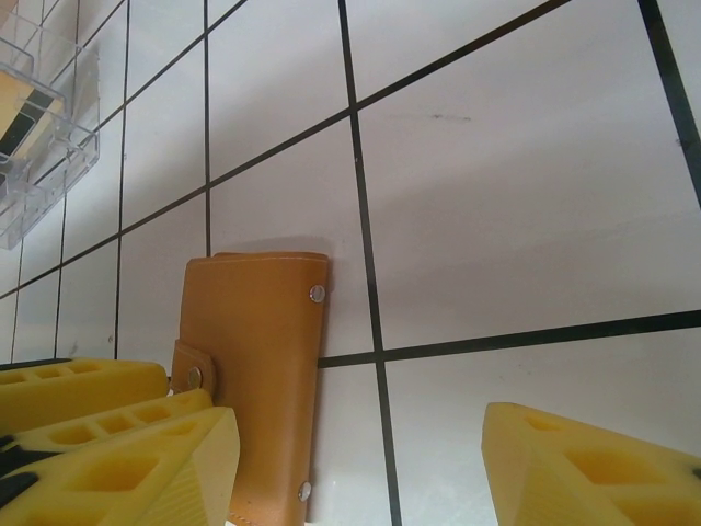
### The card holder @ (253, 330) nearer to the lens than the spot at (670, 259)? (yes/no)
no

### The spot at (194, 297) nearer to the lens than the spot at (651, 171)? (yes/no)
no

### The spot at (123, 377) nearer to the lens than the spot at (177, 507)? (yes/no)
no

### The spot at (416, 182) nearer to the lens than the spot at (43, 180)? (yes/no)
yes

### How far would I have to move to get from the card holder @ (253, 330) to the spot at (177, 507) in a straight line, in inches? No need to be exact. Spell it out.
four inches

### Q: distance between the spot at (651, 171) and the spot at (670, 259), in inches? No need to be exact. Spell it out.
one inch

